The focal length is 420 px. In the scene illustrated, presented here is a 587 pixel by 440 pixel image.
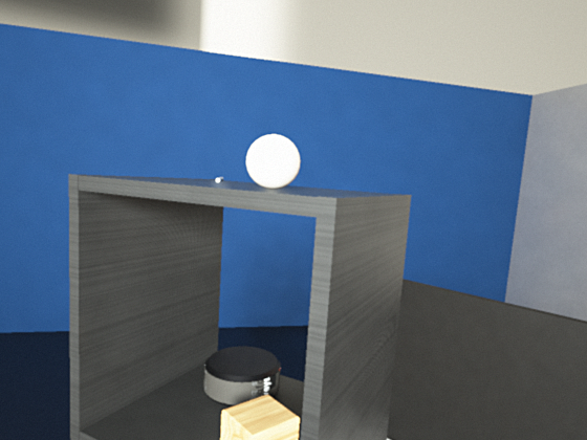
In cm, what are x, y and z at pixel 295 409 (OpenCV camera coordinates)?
(0.2, 20.1, 44.3)

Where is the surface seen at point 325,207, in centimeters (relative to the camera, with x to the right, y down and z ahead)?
(1.9, -0.7, 25.6)

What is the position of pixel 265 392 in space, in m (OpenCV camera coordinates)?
(-0.030, 0.184, 0.445)

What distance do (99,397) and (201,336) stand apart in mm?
148

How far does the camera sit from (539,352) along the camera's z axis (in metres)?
0.917

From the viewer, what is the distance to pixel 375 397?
15.49 inches

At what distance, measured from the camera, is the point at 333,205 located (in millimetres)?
254

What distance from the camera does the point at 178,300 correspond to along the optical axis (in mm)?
486

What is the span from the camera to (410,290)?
1.122 m

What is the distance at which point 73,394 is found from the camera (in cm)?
38.5

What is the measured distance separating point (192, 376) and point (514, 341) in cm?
77.6

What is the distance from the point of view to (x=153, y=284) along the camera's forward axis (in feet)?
1.473

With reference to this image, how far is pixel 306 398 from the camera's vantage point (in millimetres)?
271

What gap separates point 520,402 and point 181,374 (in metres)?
0.822

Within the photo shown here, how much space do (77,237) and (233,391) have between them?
21.5 cm

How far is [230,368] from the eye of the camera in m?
0.453

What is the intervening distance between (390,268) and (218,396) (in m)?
0.225
